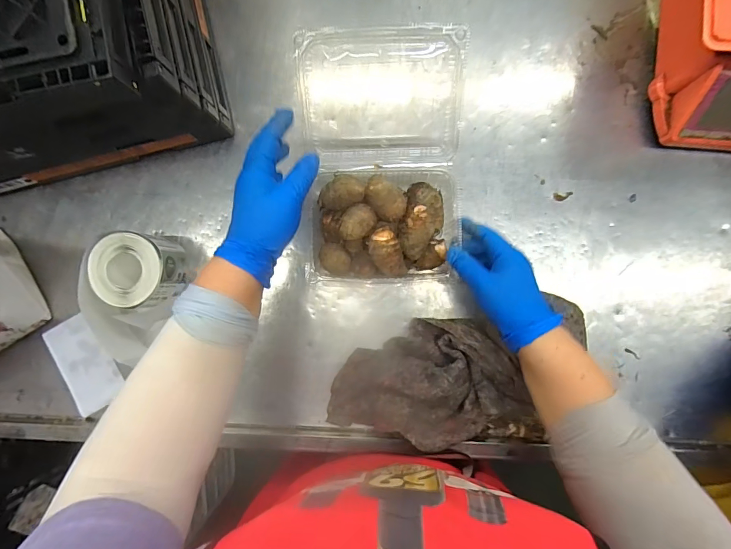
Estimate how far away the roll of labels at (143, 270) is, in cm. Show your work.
Edges: (86, 272), (189, 272)
Real size ≈ 12.4 cm
Size in pixels = 189 - 86 = 103 px
Focal length ≈ 390 px
Depth = focal length · real size / size in pixels = 390 · 12.4 / 103 = 47.0 cm
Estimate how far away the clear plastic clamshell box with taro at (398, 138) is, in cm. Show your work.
Edges: (381, 25), (381, 278)
Real size ≈ 28.2 cm
Size in pixels = 278 - 25 = 253 px
Depth = focal length · real size / size in pixels = 390 · 28.2 / 253 = 43.5 cm
